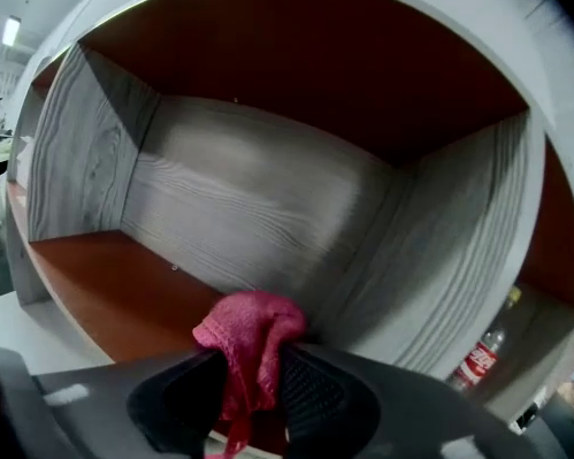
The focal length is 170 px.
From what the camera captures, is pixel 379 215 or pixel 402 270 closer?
pixel 402 270

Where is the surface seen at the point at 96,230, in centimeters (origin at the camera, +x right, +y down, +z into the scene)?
(-24.8, -0.8, 14.8)

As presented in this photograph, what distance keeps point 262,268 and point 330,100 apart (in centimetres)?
16.2

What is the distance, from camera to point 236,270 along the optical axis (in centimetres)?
18.0

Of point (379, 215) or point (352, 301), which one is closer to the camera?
point (352, 301)

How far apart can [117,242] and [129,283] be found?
89 millimetres

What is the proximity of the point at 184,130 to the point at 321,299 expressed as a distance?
0.818 ft

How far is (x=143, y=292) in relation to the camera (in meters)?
0.117

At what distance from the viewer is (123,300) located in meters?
0.096

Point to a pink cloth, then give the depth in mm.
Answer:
(253,335), 79 mm

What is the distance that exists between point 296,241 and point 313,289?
5.4cm

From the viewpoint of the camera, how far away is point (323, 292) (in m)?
0.175

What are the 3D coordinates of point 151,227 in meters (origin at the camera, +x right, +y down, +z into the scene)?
(-0.173, -0.008, 0.183)

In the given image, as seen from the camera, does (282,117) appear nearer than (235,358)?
No

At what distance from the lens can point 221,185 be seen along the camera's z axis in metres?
0.176

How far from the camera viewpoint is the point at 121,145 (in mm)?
150

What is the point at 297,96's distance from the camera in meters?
0.129

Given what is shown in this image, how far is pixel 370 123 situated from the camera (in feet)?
0.408
